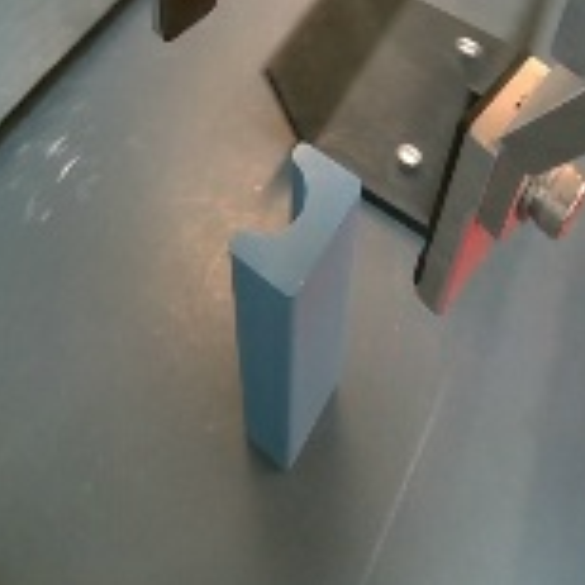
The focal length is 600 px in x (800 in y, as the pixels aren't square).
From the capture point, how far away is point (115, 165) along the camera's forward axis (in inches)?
12.22

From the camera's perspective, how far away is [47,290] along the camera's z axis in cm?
27.8

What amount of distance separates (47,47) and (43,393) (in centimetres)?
15.6

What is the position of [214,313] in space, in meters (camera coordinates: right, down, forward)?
(-0.036, 0.007, 0.274)

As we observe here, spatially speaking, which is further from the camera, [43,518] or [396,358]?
[396,358]

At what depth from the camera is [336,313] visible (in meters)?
0.211

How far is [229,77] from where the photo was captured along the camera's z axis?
1.114 feet

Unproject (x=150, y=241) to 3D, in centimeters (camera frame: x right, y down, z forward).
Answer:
(-7.0, -1.9, 29.0)

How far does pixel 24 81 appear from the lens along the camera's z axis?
31.6 centimetres

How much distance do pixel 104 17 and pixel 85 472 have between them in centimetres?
21.2

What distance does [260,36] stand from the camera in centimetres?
35.4

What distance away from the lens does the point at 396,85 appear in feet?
1.078

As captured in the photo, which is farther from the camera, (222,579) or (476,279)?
(476,279)

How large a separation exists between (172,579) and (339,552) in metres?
0.064

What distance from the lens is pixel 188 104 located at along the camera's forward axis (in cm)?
33.0

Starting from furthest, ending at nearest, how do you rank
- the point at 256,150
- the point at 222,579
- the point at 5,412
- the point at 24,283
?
the point at 256,150
the point at 24,283
the point at 5,412
the point at 222,579

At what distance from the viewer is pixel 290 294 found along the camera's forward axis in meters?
0.162

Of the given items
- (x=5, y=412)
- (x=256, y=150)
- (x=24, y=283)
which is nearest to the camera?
(x=5, y=412)

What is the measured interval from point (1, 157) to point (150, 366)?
0.436ft

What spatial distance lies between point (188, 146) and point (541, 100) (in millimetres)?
243

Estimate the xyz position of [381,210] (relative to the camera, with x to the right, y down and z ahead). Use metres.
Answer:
(0.045, -0.031, 0.301)

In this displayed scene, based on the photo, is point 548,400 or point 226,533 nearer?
point 226,533

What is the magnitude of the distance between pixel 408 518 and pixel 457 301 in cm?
8.1
